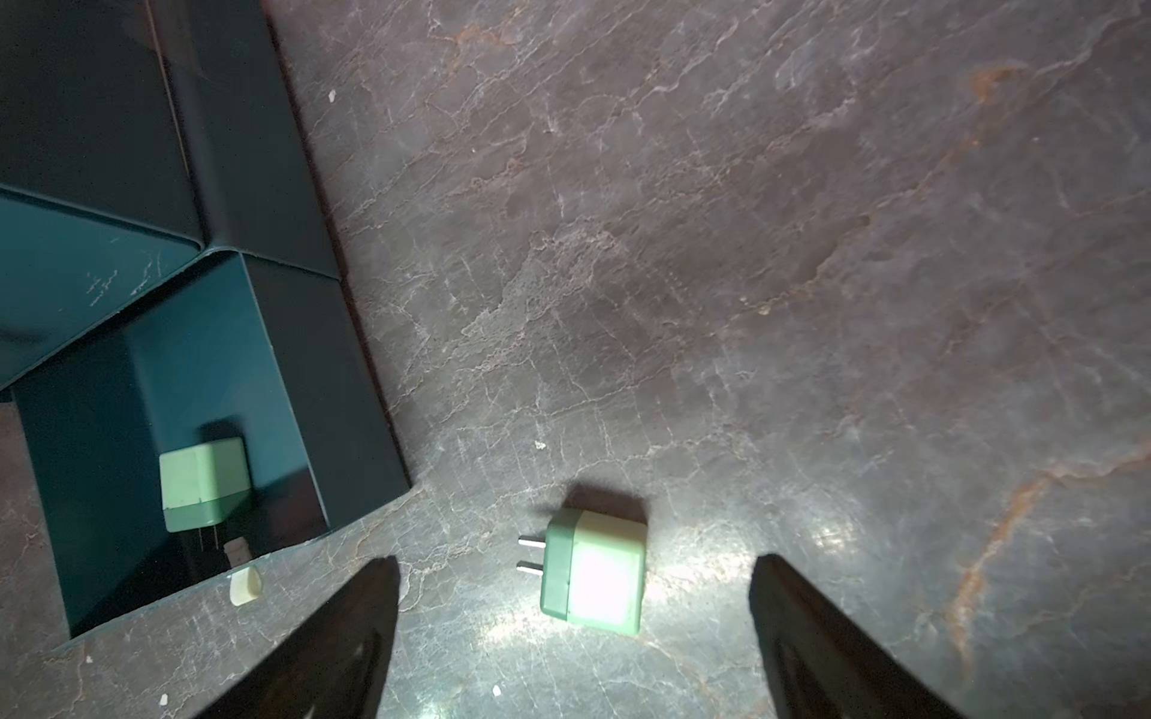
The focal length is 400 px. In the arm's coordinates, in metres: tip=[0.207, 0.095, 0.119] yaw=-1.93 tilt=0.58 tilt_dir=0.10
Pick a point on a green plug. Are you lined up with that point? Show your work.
Green plug: pixel (593, 545)
Spot straight below the gripper: (633, 474)
Gap right in the image ≈ -0.014 m
Gap up in the image ≈ -0.025 m
Image right, in the arm's axes = (cos(yaw), sin(yaw)) = (cos(-1.93), sin(-1.93)) = (-0.352, -0.936)
Image up, in the arm's axes = (-sin(yaw), cos(yaw)) = (0.936, -0.352)
Move = gap right · image right + gap up · image up = -0.014 · (-0.352, -0.936) + (-0.025) · (0.936, -0.352) = (-0.018, 0.022) m
Target = tip + move = (0.207, 0.095) + (-0.018, 0.022) = (0.189, 0.117) m
Distance to move = √((-0.018)² + 0.022²) = 0.028 m
Lined up (within 0.02 m)? 0.028 ≥ 0.02, so no
